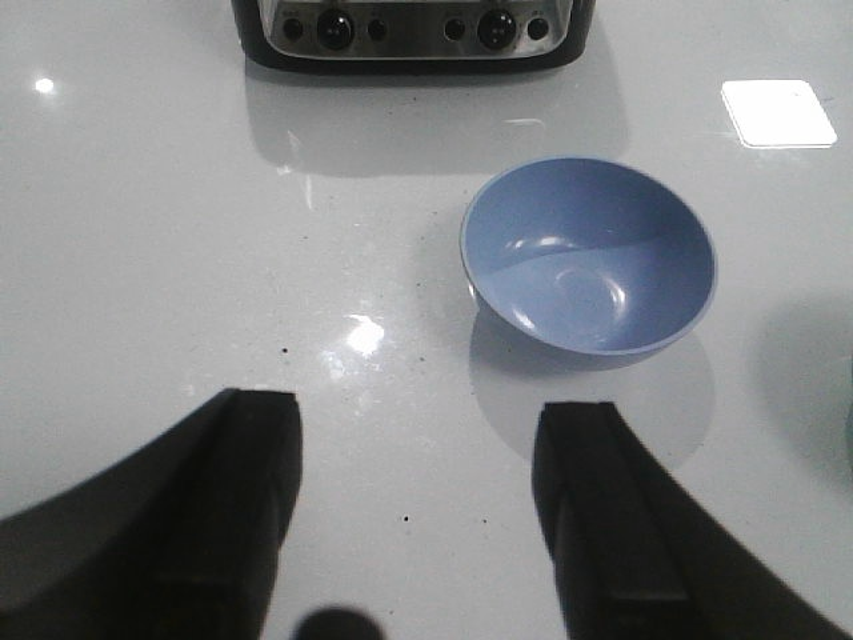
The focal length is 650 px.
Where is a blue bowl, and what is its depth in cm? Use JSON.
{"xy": [584, 252], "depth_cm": 40.6}
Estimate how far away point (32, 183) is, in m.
0.44
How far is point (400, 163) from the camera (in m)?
0.46
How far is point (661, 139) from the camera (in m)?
0.48
